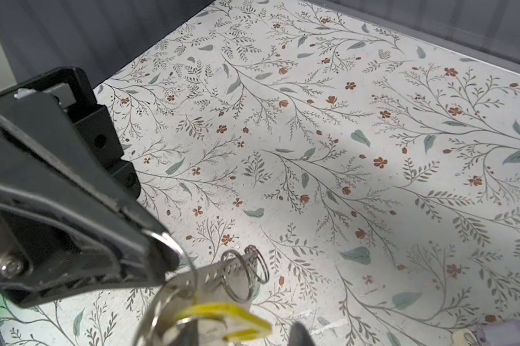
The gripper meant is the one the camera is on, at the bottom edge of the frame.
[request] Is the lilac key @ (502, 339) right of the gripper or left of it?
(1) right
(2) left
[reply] (1)
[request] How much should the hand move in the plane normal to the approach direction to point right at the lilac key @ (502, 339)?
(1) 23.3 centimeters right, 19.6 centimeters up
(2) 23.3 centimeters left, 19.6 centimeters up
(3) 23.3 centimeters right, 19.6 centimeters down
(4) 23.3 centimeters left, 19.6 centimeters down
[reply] (3)
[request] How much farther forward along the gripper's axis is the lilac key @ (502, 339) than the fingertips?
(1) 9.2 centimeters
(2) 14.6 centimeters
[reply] (2)
